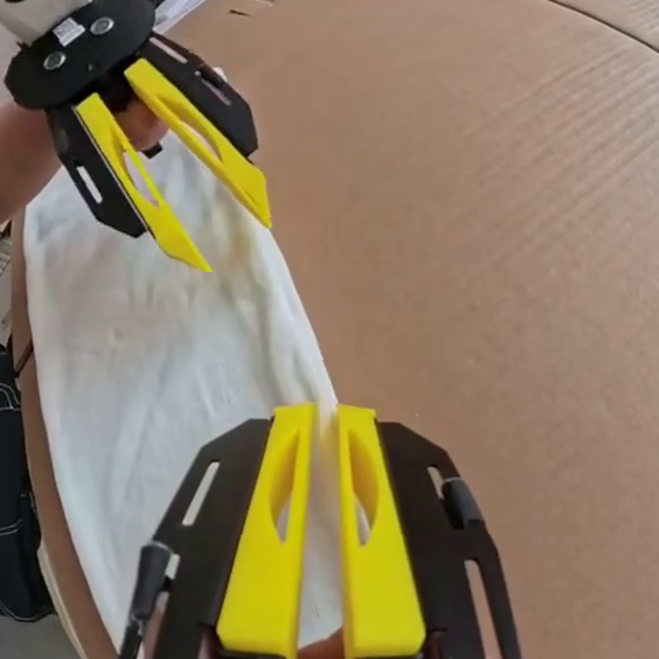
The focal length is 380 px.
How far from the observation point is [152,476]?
0.331 meters

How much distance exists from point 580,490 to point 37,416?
69.4 centimetres

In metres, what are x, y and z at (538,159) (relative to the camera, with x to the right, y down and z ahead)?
(0.176, -0.155, 0.296)

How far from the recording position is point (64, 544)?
0.380m

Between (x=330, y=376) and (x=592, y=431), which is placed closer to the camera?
(x=592, y=431)

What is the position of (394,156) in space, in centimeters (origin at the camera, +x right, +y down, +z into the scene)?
(6.1, -16.7, 35.5)

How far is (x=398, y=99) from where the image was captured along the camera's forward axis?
15.10 inches

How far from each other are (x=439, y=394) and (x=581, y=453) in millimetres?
106

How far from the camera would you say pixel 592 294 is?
0.242 m

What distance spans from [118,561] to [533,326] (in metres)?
0.446

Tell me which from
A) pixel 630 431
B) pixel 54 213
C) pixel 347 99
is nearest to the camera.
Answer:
pixel 630 431

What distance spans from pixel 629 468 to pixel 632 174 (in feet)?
0.783

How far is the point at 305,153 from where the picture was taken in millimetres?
405

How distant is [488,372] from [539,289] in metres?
0.074

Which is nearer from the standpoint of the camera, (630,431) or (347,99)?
(630,431)

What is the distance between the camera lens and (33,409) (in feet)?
1.675

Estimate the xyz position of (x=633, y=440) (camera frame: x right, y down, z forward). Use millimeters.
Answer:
(200, 61, 198)

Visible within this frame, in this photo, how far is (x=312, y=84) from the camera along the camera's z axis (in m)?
0.454

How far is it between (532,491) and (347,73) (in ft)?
1.602

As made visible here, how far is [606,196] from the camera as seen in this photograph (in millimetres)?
262

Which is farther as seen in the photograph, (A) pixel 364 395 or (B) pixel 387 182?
(B) pixel 387 182

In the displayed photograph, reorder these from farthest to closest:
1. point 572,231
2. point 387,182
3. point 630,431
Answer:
point 387,182, point 572,231, point 630,431

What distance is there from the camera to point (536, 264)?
10.50 inches
